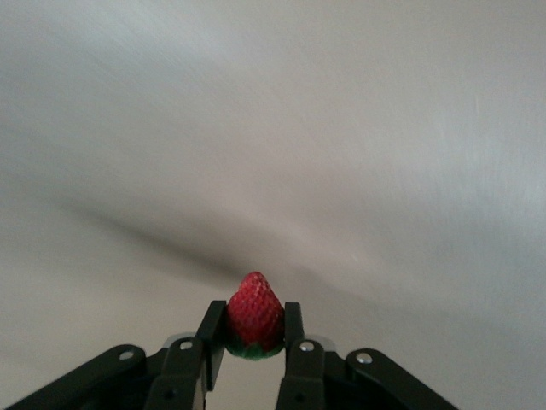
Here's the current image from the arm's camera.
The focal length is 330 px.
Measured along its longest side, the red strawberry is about 40 millimeters.
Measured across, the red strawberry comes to 27 millimeters.
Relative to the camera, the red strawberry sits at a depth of 147 millimeters.
